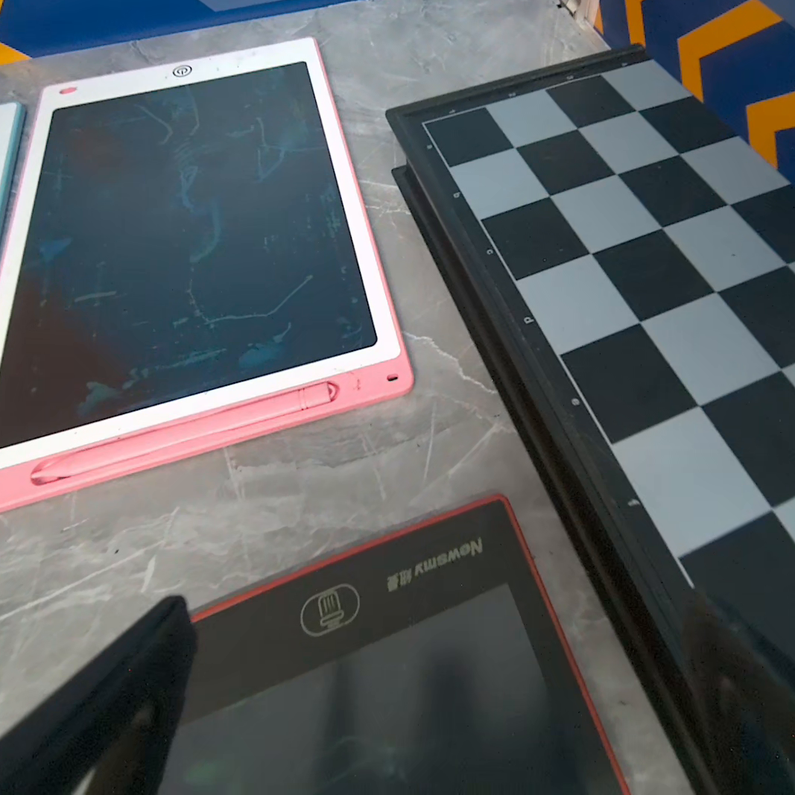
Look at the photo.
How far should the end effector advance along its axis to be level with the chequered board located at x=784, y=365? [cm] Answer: 9.9 centimeters
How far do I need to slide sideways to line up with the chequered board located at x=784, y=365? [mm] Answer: right 125 millimeters
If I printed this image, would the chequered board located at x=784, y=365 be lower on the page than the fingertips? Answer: no
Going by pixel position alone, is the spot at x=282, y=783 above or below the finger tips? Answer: below
